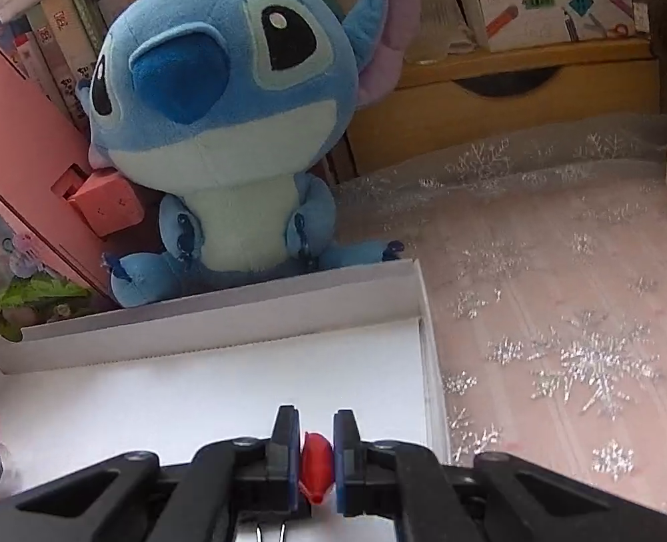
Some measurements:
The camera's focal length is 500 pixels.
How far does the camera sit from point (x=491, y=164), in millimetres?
310
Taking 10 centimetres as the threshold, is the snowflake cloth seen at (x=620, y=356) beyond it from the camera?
yes
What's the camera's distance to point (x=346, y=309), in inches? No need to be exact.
9
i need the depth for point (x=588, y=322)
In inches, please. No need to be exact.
8
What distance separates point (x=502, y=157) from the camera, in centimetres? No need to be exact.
31
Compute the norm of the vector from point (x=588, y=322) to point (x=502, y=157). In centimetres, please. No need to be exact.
14
